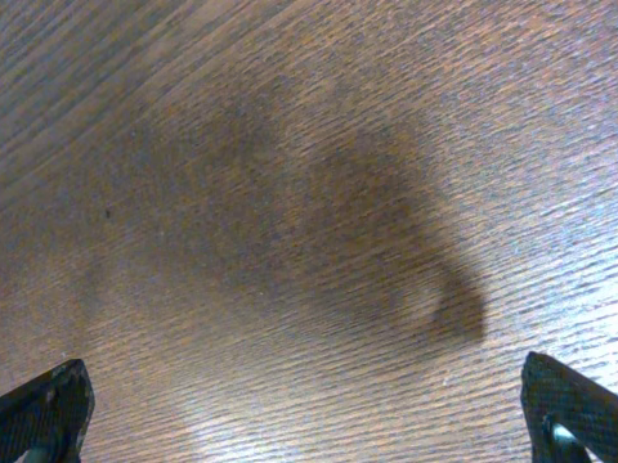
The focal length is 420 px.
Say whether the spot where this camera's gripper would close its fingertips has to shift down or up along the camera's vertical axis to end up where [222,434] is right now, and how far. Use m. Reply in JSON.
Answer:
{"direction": "down", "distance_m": 0.036}

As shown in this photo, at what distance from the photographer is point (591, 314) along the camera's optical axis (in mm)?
107

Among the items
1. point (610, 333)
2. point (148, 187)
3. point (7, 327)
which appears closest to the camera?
point (610, 333)

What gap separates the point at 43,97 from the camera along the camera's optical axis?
0.129 meters

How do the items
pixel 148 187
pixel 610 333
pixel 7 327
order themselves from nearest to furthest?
1. pixel 610 333
2. pixel 148 187
3. pixel 7 327

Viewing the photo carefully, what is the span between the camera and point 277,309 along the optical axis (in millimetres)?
127

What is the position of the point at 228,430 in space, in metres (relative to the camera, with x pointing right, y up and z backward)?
(-0.028, -0.069, -0.143)

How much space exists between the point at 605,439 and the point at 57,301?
16.0 cm

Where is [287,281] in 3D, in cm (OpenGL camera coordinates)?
(-0.6, -1.5, -12.4)

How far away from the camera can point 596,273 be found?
0.105 m

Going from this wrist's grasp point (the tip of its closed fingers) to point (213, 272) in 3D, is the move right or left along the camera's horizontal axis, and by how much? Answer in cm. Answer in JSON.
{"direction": "left", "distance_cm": 2.6}

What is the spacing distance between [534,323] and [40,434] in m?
0.114

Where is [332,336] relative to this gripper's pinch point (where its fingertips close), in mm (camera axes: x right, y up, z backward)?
(11, 3, -31)

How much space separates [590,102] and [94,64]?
13.2cm

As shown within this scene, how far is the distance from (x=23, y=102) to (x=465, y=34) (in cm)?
13.3

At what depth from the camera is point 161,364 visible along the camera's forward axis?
5.63 inches

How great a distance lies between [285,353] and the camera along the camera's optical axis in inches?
5.13

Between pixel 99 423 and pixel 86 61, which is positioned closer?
pixel 86 61

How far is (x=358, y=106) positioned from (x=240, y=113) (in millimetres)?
33

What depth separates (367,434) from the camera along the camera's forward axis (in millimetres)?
131

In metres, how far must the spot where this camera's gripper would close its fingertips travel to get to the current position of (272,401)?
0.047

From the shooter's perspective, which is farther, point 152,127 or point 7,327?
point 7,327

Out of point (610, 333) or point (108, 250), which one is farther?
point (108, 250)

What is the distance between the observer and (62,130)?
0.130m

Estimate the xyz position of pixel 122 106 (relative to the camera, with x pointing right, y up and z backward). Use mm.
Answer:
(-56, 38, -123)

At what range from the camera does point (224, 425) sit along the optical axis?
5.63 inches
